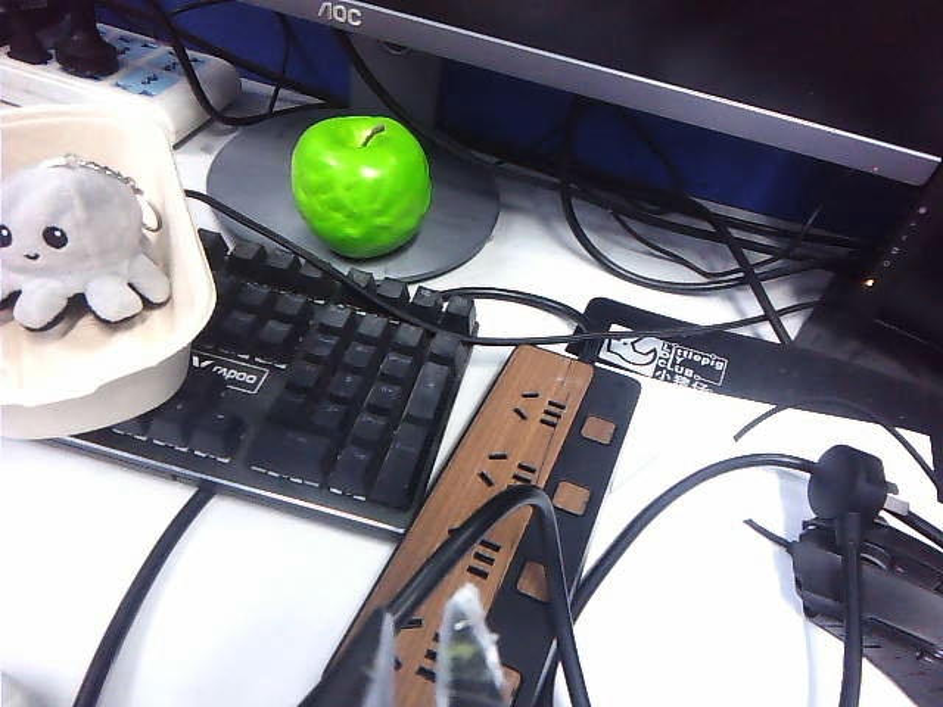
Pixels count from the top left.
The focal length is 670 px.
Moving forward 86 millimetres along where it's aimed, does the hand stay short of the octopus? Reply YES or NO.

YES.

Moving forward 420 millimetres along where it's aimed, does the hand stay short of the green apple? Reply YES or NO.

NO.

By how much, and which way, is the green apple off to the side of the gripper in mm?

Left: 61 millimetres.

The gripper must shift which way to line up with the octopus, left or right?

Left.

